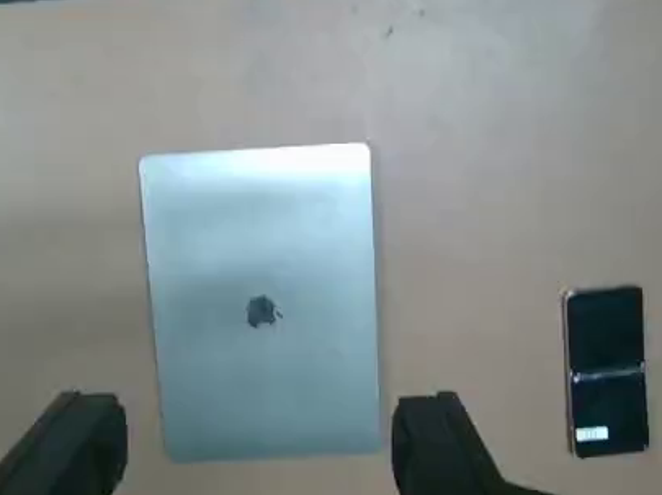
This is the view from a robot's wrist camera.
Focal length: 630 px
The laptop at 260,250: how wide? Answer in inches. 8.3 inches, roughly.
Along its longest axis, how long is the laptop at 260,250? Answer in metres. I'd guess 0.302 metres.
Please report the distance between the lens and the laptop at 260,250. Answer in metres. It's 0.593 metres away.
